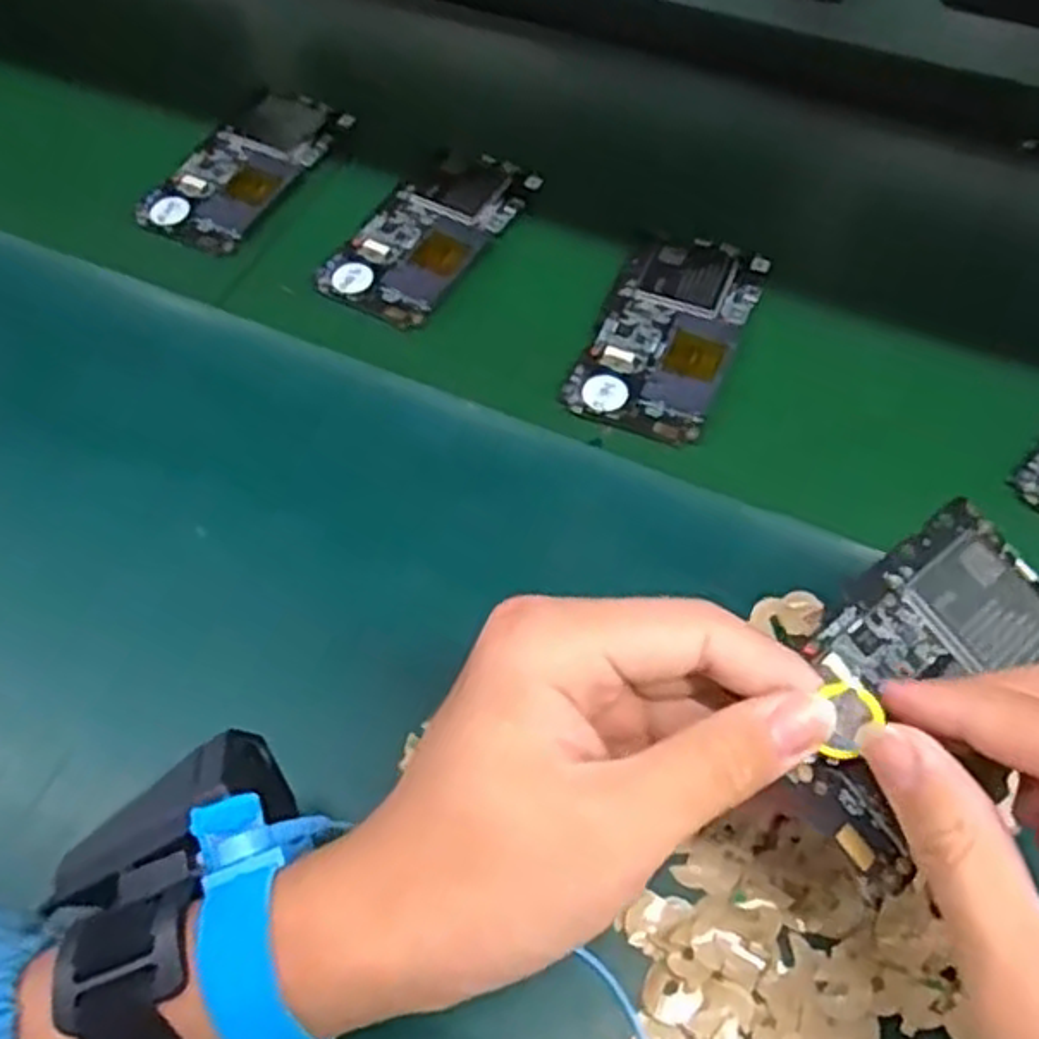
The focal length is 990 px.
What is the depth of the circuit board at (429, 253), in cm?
50.6
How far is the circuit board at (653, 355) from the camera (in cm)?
46.6
